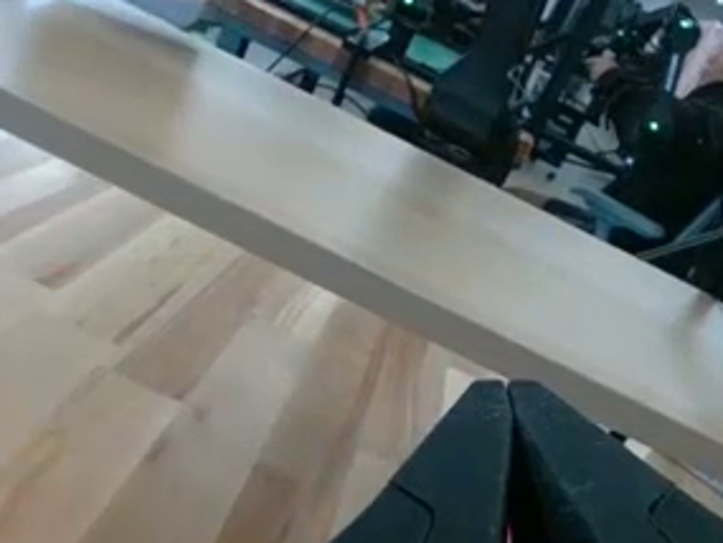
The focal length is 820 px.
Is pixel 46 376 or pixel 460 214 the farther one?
pixel 46 376

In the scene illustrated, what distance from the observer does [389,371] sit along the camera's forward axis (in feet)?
1.735

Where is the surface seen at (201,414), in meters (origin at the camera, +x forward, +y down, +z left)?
(0.408, 0.070, 0.077)

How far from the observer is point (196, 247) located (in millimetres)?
571

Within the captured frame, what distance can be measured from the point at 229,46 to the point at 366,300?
170.0 centimetres

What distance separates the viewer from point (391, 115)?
6.222 feet

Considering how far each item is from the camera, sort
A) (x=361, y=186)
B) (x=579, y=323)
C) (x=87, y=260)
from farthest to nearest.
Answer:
(x=87, y=260)
(x=361, y=186)
(x=579, y=323)

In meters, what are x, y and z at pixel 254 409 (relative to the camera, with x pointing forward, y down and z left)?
(0.430, 0.071, 0.054)

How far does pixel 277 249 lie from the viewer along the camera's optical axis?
0.824ft

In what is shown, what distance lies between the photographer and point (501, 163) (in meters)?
0.734

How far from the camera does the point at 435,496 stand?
71 mm

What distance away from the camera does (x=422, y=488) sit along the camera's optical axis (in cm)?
7.2

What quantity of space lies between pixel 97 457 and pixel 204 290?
7.15 inches

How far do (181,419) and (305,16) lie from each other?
159.7 cm

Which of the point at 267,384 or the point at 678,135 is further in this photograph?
the point at 678,135

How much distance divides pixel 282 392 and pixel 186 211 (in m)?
0.219

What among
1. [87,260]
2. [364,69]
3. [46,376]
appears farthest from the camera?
[364,69]

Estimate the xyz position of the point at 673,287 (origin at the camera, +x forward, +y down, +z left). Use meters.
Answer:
(0.397, 0.008, -0.156)

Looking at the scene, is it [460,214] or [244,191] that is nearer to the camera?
[244,191]

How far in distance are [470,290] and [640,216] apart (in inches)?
72.37

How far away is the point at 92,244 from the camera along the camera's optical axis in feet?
1.684

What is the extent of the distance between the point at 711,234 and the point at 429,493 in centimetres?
71.8

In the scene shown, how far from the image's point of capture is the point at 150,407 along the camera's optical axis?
0.397 meters
